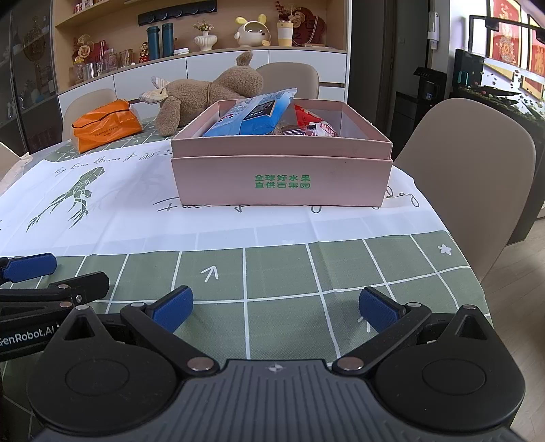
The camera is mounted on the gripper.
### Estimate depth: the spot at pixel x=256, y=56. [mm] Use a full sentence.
Along the camera's viewing axis, the spot at pixel x=256, y=56 is 1056 millimetres out.

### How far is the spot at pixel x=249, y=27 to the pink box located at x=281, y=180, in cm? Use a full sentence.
The spot at pixel x=249, y=27 and the pink box located at x=281, y=180 sit about 136.9 centimetres from each other.

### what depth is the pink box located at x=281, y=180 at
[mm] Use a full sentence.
The pink box located at x=281, y=180 is at a depth of 221 millimetres.

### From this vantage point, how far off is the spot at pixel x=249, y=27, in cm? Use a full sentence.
The range from the camera to the spot at pixel x=249, y=27 is 106.3 centimetres.

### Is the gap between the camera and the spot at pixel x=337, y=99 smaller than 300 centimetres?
yes

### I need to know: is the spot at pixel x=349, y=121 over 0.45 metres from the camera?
no

